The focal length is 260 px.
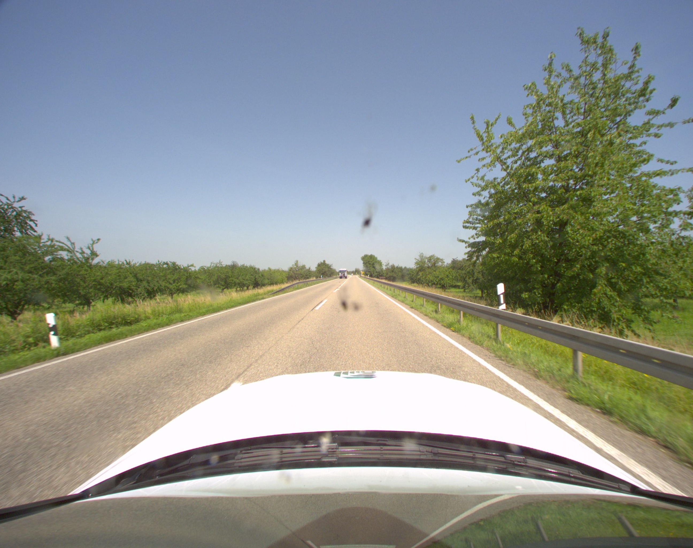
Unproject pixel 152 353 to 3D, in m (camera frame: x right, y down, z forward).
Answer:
(-3.94, 1.58, 5.15)

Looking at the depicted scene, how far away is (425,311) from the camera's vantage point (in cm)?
989

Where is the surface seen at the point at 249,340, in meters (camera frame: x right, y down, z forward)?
(-2.37, 1.56, 6.06)

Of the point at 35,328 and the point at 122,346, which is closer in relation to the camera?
the point at 122,346

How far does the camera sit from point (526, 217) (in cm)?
741

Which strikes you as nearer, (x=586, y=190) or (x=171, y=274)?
(x=586, y=190)

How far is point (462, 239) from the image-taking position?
13203mm

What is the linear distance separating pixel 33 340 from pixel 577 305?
15.2 m

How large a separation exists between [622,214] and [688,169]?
6.83ft

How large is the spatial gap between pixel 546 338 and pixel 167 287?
33.1 metres

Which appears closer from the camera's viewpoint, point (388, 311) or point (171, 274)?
point (388, 311)

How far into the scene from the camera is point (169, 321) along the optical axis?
8486 millimetres

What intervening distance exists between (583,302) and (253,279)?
2327 inches

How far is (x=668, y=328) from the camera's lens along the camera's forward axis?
59.7ft

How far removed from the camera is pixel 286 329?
284 inches

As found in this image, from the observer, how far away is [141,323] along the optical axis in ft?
28.6

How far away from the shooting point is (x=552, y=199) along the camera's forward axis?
330 inches

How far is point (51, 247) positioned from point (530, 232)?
28441 mm

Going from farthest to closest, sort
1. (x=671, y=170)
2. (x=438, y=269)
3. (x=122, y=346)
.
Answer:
(x=438, y=269) > (x=671, y=170) > (x=122, y=346)

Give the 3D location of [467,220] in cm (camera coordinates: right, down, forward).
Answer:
(515, -230, 1153)

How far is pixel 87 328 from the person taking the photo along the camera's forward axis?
26.1 feet

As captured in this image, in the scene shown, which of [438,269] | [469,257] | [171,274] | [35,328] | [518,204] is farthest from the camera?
[438,269]

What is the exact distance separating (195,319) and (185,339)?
10.4ft
